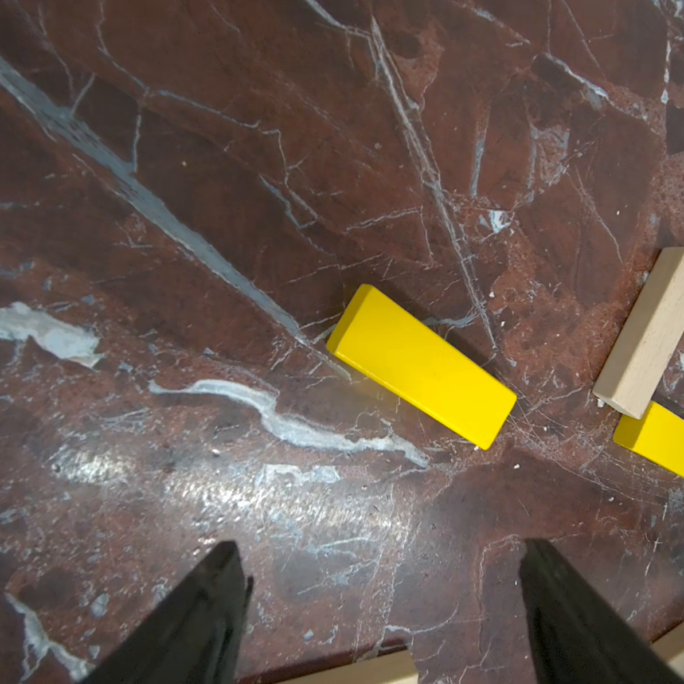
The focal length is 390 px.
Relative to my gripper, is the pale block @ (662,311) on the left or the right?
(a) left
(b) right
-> b
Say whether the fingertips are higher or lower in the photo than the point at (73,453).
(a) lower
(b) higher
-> a
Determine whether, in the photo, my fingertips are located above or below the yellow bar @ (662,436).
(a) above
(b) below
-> b
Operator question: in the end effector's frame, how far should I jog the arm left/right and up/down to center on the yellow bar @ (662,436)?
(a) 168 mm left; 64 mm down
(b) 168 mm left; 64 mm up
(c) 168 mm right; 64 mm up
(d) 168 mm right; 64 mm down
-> d
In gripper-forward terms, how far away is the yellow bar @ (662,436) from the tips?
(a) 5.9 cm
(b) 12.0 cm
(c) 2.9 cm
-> b
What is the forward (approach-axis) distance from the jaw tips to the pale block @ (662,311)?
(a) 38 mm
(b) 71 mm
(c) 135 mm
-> c
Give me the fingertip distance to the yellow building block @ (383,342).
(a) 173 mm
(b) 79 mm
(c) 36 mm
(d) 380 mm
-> b
